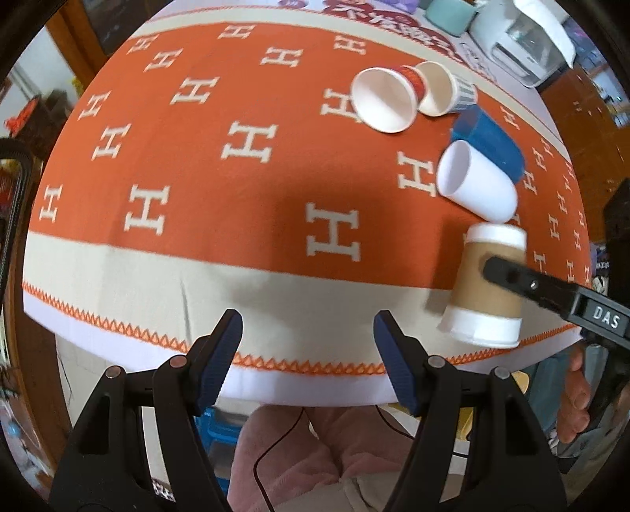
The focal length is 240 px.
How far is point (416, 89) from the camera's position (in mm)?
189

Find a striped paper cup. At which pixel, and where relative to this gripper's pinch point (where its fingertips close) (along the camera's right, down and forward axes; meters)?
(445, 89), offset (0.161, -0.222, 0.076)

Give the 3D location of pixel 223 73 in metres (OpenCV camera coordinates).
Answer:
(-0.104, -0.211, 0.225)

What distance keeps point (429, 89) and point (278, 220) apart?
24.6cm

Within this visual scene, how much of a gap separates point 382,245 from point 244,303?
130 millimetres

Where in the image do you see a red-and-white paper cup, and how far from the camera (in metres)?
(386, 99), 0.203 metres

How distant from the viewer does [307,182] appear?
0.21 meters

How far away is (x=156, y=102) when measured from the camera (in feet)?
0.68

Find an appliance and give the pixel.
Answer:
[512,43]

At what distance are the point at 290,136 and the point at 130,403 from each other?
0.24m

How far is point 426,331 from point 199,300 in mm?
208

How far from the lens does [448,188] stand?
0.707 ft

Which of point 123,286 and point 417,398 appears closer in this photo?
point 417,398

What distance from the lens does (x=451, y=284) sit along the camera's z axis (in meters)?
0.22

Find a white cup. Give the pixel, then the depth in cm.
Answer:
(477, 181), 18.6 cm

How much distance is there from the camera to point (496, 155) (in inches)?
8.25

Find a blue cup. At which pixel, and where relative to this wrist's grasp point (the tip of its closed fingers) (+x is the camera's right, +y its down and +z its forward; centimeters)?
(488, 142), offset (20.8, -15.7, 7.3)

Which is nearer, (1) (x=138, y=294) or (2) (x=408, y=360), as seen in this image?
(2) (x=408, y=360)

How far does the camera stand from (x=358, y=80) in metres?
0.20

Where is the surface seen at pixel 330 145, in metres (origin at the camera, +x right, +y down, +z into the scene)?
(0.021, -0.101, 0.224)

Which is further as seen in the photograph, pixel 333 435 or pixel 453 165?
pixel 333 435

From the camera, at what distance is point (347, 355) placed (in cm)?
19.1

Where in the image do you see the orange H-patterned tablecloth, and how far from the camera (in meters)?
(236,158), 0.208 meters
